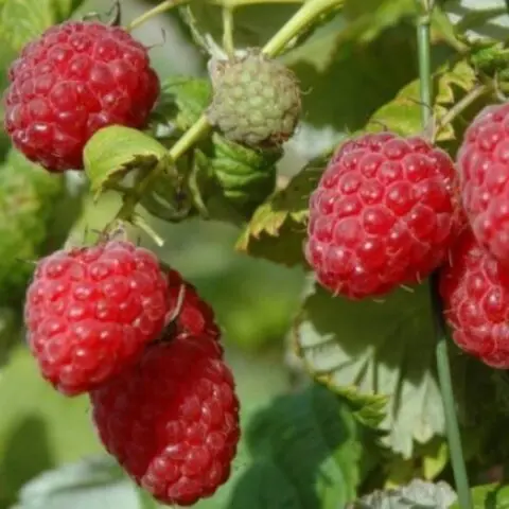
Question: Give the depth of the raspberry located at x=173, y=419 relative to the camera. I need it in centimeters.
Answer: It's 32.6cm away.

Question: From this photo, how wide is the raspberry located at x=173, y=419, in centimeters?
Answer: It's about 1.9cm across.

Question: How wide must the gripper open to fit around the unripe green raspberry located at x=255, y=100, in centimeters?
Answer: 1.2cm

